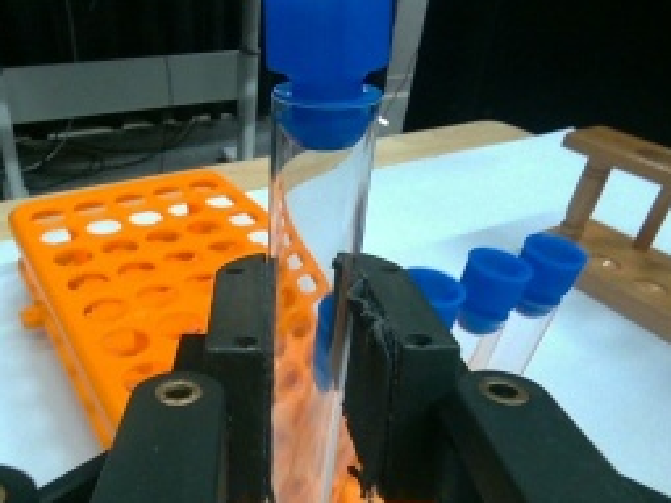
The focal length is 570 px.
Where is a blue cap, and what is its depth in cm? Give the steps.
Location: (553, 251)
Edge pixels: (551, 310), (554, 236)
Size in the image = √((554 − 551)² + (310 − 236)²) = 74 px
Real size ≈ 2.0 cm
Depth = focal length × real size ÷ size in the image = 570 × 2.0 ÷ 74 = 15.4 cm
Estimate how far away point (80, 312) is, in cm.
23.0
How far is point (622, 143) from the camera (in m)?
0.321
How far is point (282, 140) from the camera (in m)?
0.067
